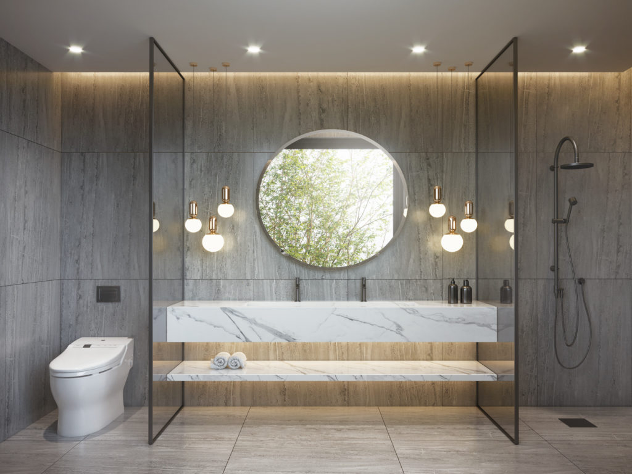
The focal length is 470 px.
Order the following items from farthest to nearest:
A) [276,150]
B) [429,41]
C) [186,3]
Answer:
[276,150] > [429,41] > [186,3]

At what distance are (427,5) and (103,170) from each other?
2.62 metres

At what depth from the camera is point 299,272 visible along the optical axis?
11.8ft

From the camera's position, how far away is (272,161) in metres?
3.60

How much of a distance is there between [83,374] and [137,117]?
1932mm

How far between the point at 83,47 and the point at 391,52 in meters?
2.03

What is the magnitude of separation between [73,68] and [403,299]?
299 centimetres

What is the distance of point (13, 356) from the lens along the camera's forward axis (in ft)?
10.2

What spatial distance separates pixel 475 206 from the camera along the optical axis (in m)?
3.59

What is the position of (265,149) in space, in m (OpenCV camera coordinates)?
(-0.38, -0.67, 3.61)

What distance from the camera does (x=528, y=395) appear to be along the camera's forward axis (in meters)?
3.65

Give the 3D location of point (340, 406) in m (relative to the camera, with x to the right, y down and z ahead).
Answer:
(0.18, 1.28, 3.59)

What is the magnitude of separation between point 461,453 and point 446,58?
2.56 metres

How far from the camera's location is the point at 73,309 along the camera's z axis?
3.67m

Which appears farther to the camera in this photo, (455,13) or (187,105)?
(187,105)

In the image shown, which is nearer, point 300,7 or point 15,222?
point 300,7

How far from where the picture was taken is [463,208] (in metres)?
3.60

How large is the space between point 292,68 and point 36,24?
5.29 feet

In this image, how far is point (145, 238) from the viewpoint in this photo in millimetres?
3666

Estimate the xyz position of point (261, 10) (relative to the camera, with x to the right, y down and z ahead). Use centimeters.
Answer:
(-30, -125, 261)

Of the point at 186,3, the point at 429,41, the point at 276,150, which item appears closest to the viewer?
the point at 186,3

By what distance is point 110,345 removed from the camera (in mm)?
3391
